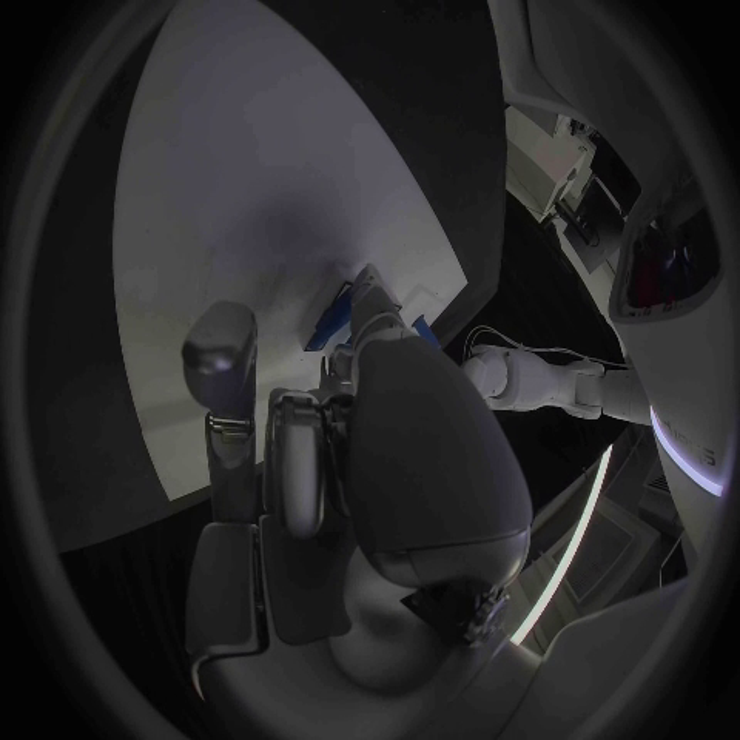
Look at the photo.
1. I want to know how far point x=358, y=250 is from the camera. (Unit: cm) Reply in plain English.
Measured from the camera, point x=358, y=250 is 12.8 cm away.
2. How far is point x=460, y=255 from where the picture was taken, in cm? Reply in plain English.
In this image, the depth of point x=460, y=255 is roughly 23.4 cm.
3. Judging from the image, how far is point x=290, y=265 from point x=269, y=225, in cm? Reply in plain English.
The actual distance between point x=290, y=265 and point x=269, y=225 is close to 2.5 cm.
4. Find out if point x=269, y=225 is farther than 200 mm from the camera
no
